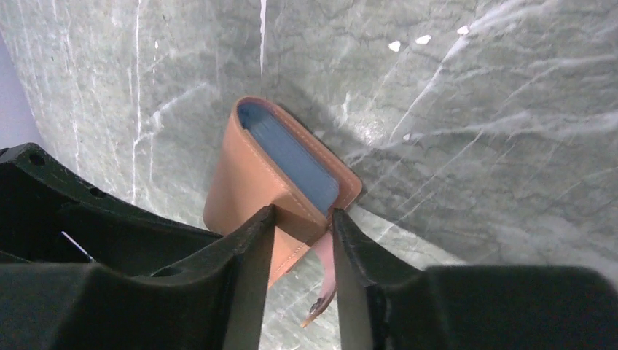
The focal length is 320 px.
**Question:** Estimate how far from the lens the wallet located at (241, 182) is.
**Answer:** about 6 in

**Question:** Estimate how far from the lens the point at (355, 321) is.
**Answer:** about 3 in

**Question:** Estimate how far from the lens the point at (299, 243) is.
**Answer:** about 6 in

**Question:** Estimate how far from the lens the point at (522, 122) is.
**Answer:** about 4 in

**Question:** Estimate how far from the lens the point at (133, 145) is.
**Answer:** about 12 in

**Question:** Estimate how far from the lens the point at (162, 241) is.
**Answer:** about 8 in

